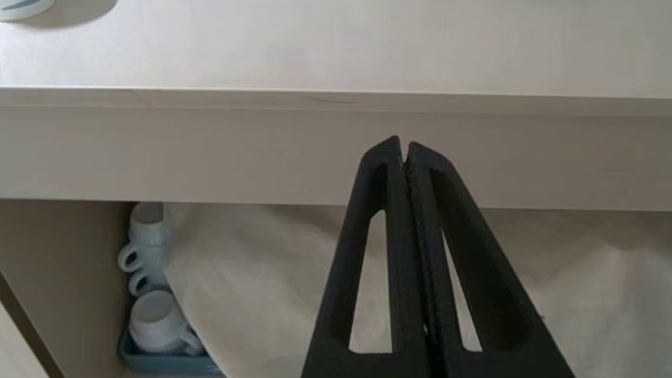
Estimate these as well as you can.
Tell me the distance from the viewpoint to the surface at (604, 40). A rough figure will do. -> 0.42 meters.
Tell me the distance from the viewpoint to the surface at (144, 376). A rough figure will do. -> 0.79 meters.
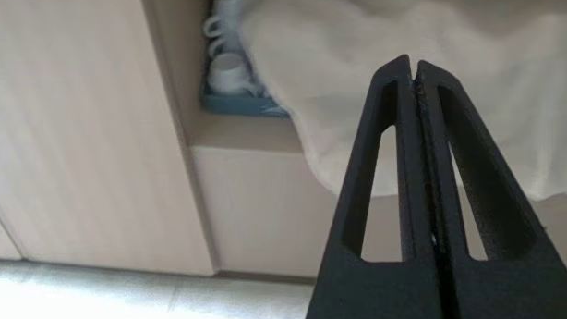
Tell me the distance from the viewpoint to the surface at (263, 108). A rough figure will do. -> 1.04 meters.
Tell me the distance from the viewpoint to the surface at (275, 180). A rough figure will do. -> 1.04 meters.
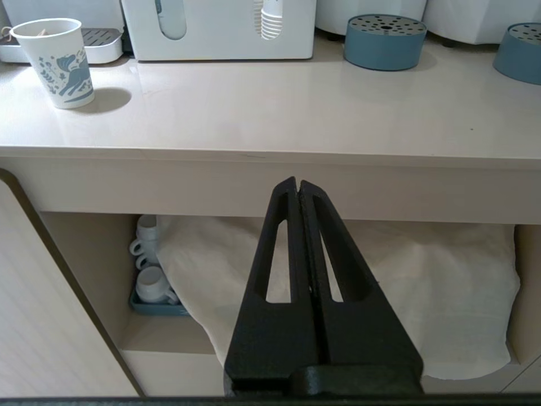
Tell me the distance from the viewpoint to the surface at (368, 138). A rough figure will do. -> 0.41 meters.
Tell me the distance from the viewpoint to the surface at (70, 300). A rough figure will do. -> 0.58 meters.
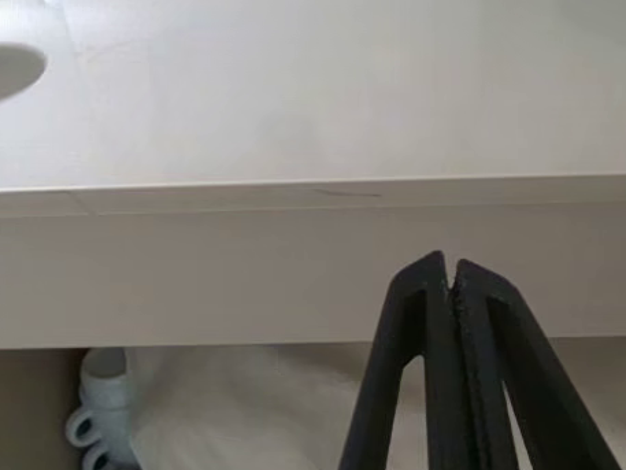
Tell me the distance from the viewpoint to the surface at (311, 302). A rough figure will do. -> 0.43 meters.
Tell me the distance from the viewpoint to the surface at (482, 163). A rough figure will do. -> 0.39 meters.
